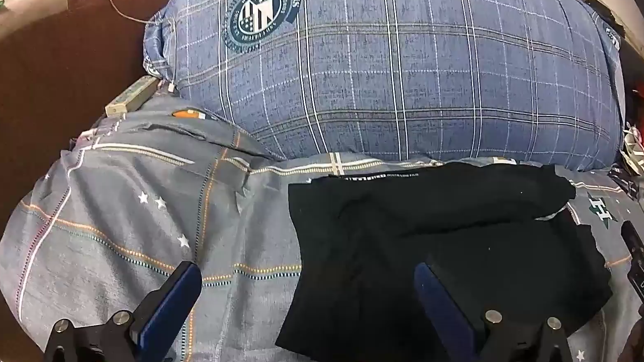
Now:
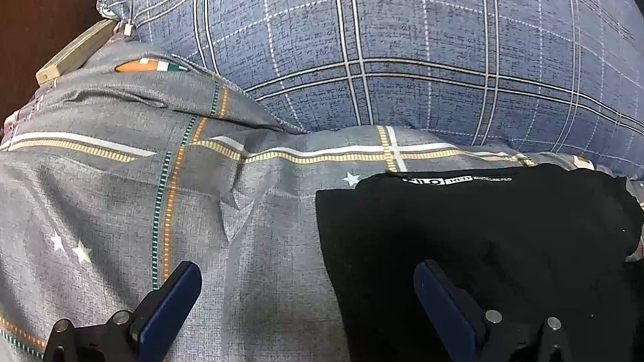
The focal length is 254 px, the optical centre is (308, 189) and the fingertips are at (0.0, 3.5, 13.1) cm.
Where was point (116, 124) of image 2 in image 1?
[176, 146]
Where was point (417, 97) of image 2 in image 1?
[352, 132]
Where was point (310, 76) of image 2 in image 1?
[287, 124]
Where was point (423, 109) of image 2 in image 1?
[357, 139]
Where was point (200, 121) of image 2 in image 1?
[224, 149]
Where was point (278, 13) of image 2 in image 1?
[269, 87]
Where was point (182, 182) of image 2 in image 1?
[216, 177]
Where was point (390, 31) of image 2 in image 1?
[331, 94]
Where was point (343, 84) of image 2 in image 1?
[306, 128]
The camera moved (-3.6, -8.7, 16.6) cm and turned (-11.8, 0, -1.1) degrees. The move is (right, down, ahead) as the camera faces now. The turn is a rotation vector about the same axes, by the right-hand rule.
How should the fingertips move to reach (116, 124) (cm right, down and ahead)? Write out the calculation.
Same point in image 1: (176, 146)
Lens distortion: too large to triangulate
Estimated depth ≈ 17.6 cm
Right of the camera ≈ -17.4 cm
Down from the camera ≈ -5.8 cm
From the fingertips = (right, down, depth) − fingertips = (-17.4, -5.8, 17.6) − (0.0, 3.5, 13.1) = (-17.4, -9.3, 4.5) cm
Between the fingers? no
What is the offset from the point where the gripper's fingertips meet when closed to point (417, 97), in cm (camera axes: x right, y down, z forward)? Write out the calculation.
Same point in image 1: (352, 132)
Lens distortion: too large to triangulate
Estimated depth ≈ 23.6 cm
Right of the camera ≈ 11.4 cm
Down from the camera ≈ -9.6 cm
From the fingertips = (right, down, depth) − fingertips = (11.4, -9.6, 23.6) − (0.0, 3.5, 13.1) = (11.4, -13.1, 10.5) cm
Between the fingers? no
